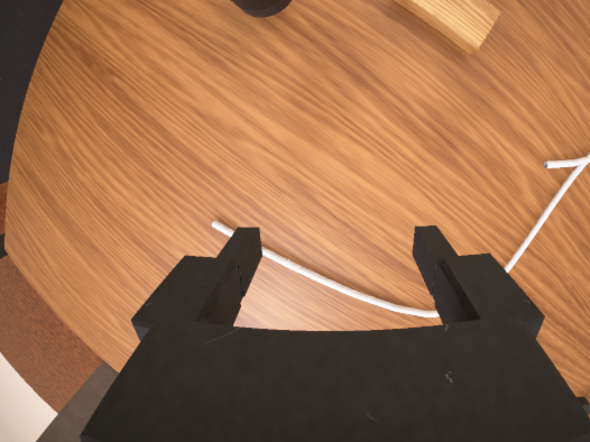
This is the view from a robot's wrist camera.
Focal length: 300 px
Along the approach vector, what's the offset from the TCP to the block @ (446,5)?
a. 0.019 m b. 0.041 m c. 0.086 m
b
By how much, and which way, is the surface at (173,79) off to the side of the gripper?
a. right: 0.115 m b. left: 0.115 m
b
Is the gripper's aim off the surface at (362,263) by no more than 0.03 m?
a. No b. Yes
a
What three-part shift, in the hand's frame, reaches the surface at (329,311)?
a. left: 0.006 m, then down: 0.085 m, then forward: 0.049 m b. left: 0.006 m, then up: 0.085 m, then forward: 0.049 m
a
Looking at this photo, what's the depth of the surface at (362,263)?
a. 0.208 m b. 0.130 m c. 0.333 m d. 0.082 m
a
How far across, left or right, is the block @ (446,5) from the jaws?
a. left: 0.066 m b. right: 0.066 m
b
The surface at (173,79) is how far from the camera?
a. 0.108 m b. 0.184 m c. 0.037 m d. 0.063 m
b
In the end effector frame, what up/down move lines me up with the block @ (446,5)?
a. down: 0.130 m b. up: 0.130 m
b
